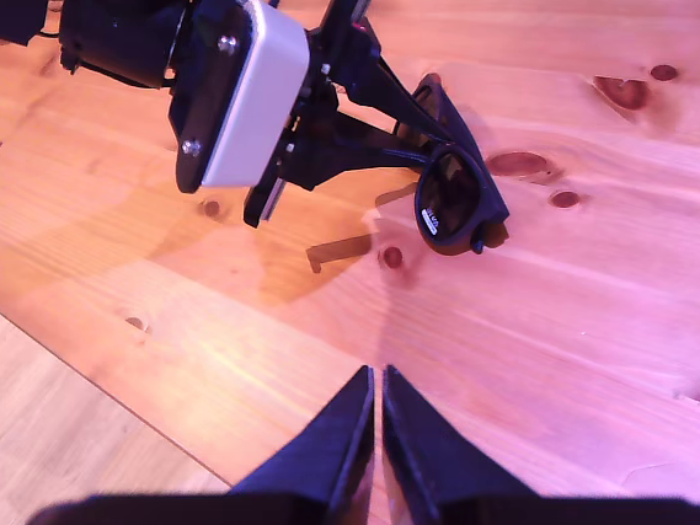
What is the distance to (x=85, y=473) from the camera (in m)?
0.324

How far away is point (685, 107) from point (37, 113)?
2.010 ft

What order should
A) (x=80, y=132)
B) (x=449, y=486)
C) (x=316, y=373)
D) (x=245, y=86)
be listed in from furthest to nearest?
(x=80, y=132), (x=316, y=373), (x=245, y=86), (x=449, y=486)

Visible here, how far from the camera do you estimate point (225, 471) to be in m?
0.291

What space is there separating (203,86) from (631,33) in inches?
11.52

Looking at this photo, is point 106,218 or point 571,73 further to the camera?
point 106,218

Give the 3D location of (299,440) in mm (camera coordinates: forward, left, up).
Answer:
(94, 8, -30)

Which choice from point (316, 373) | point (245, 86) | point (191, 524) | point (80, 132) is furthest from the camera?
point (80, 132)

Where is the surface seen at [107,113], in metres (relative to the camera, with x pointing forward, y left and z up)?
(0.559, 0.238, 0.146)

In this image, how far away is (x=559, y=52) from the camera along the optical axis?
1.243ft

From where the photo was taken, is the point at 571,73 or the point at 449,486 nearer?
the point at 449,486

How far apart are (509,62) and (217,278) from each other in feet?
0.829

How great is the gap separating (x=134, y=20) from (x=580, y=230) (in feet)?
0.781

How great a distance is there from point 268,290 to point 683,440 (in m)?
0.233

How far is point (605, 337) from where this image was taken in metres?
0.258

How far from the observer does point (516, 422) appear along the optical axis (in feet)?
0.824

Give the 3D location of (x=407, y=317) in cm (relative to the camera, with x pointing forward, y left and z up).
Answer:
(30.3, -3.2, -3.0)

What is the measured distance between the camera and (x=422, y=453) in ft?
0.292

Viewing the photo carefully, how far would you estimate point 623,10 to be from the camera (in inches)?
14.93

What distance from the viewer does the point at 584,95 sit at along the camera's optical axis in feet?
1.143

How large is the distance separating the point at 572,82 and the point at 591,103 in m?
0.024

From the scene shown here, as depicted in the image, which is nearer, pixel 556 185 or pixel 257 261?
pixel 556 185

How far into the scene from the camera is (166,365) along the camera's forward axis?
34.6 centimetres
